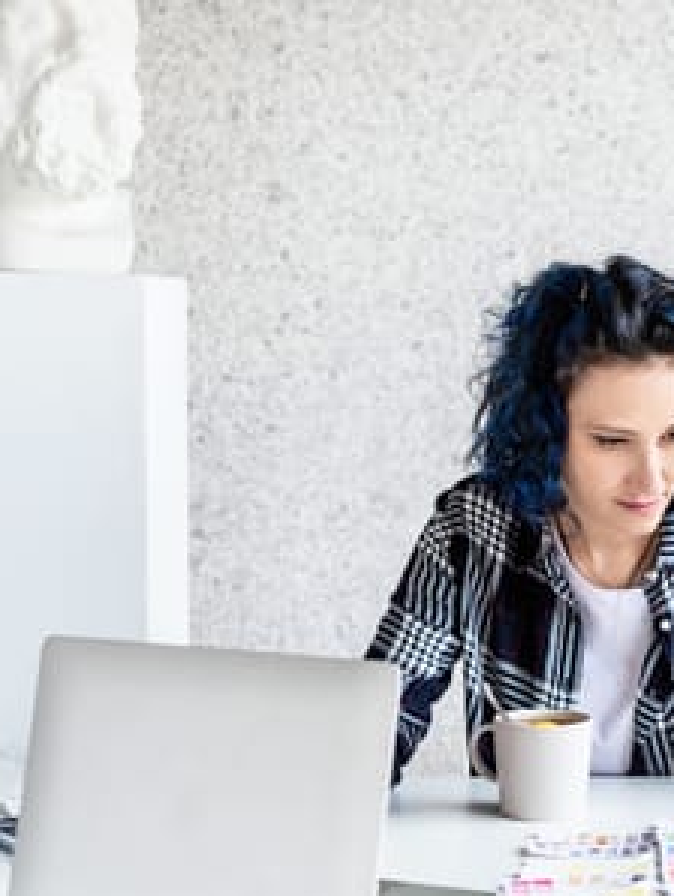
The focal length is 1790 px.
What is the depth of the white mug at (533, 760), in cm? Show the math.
Edge pixels: (539, 710), (539, 823)
Physical size ≈ 10.5 cm
Apparent size = 823 − 710 = 113 px
Distance from the camera = focal length × physical size ÷ apparent size = 1790 × 10.5 ÷ 113 = 166.3 cm
